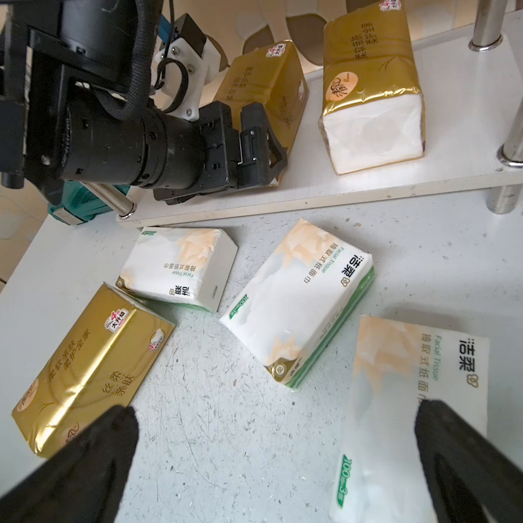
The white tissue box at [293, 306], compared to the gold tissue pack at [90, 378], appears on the right side in the image.
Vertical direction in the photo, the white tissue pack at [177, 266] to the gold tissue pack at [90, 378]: down.
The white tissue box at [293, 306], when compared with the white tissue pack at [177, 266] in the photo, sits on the right.
